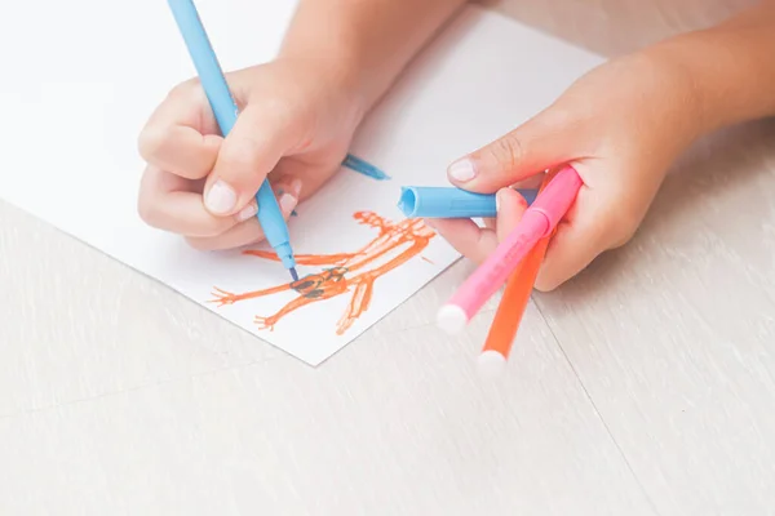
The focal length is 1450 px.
Can I get the width of the pink marker at (x=512, y=250)?
Measured across, the pink marker at (x=512, y=250) comes to 0.009 metres.

Wider than 0.02 metres? I mean the orange marker at (x=513, y=308). Answer yes or no.
no

Let me know the depth of the orange marker at (x=513, y=308).
The camera is separated from the orange marker at (x=513, y=308) by 0.486 metres.

